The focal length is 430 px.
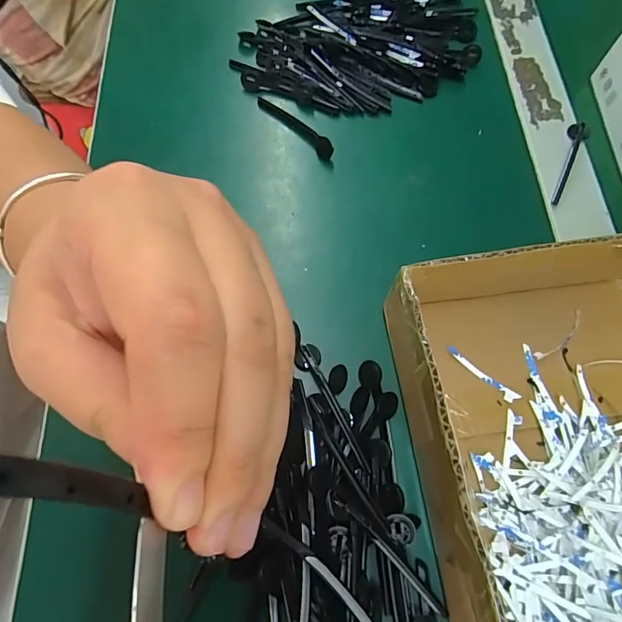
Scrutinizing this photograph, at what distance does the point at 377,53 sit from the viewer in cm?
31.5

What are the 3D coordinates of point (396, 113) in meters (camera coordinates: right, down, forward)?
(0.061, -0.141, 0.309)

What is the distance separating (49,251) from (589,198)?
0.322 m

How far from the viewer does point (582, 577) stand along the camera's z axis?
186 mm

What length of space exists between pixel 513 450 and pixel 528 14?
341 millimetres

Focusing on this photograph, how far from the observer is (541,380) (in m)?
0.234

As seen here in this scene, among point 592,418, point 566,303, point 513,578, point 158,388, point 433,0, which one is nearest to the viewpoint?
point 158,388

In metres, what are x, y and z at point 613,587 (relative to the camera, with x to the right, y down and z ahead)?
(0.128, 0.117, 0.183)

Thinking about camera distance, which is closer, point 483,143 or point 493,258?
point 493,258

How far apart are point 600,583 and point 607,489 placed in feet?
0.139

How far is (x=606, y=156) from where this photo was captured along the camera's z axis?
30.3 cm

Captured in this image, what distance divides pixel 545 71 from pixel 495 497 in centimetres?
30.6

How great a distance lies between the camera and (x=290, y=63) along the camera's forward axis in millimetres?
311

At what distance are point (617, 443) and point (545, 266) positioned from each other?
0.318 ft

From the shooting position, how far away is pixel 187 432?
8.6 centimetres

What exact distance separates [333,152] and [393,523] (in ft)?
0.737

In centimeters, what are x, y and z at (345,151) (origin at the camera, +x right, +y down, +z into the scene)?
(2.3, -10.9, 29.6)

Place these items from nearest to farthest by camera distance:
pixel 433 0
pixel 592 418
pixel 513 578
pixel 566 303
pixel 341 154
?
pixel 513 578
pixel 592 418
pixel 566 303
pixel 341 154
pixel 433 0

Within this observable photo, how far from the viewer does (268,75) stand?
31.1 cm

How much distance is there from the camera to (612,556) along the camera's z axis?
18.5 centimetres

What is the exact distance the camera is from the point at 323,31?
1.074ft

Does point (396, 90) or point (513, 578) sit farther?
point (396, 90)

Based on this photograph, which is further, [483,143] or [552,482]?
[483,143]
